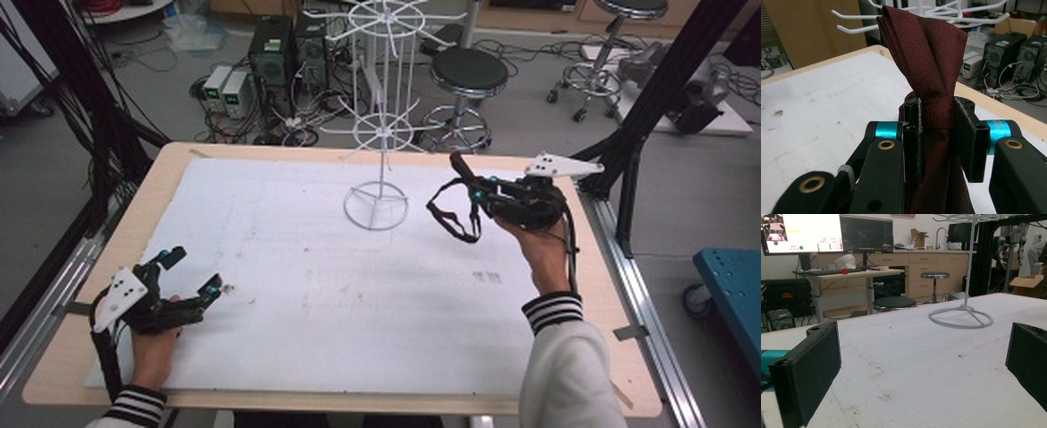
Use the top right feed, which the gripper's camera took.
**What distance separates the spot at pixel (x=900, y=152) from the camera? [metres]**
Approximately 0.065 m.

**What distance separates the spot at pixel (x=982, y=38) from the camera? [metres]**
Approximately 2.378 m.

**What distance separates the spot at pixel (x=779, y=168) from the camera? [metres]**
Approximately 0.330 m.

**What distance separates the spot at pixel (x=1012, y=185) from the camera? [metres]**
Approximately 0.054 m.

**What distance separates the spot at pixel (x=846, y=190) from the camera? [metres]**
Approximately 0.063 m.

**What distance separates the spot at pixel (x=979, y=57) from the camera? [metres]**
Approximately 1.692 m.

